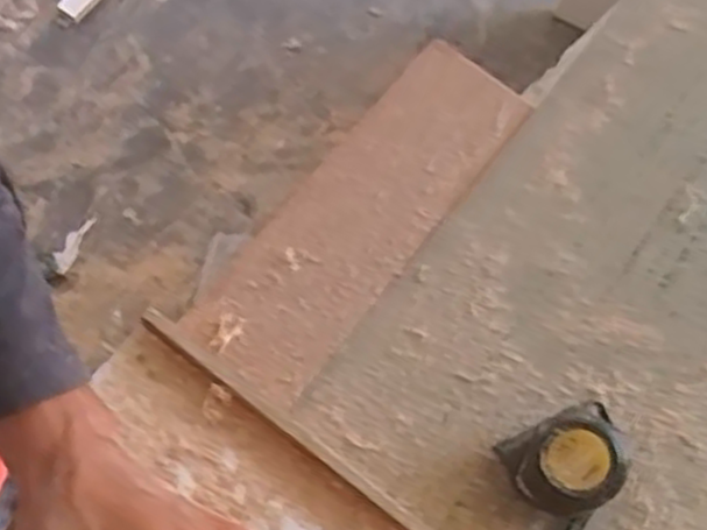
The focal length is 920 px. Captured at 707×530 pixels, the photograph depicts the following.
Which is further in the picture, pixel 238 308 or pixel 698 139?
pixel 698 139

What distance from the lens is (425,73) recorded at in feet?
2.170

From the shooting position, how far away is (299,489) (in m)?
0.525

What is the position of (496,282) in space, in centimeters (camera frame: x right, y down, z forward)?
(9.2, 1.2, 60.9)

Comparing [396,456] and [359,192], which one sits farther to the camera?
[359,192]

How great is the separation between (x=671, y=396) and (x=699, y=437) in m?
0.030

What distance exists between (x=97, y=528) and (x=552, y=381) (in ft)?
1.063

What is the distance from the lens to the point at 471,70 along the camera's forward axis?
26.43 inches

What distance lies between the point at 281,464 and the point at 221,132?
105.2cm

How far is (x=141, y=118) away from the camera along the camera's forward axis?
59.58 inches

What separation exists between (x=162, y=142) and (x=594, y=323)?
1.036 m

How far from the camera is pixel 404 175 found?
62.9 centimetres

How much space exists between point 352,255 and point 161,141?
0.968 meters

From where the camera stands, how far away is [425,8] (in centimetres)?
160.9

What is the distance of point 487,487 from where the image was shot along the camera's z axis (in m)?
0.560

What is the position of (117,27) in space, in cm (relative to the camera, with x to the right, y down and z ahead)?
(-40.4, -40.2, 155.9)

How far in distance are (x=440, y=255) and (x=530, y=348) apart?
0.272 feet

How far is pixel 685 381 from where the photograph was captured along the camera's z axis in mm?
595

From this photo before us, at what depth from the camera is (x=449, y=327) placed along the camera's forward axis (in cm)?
59.3

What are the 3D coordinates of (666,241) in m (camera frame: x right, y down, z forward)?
(0.208, -0.015, 0.631)
